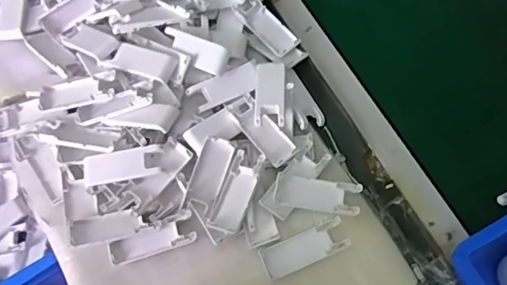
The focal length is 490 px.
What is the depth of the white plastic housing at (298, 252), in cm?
57.7
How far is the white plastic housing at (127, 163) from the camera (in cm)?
59.7
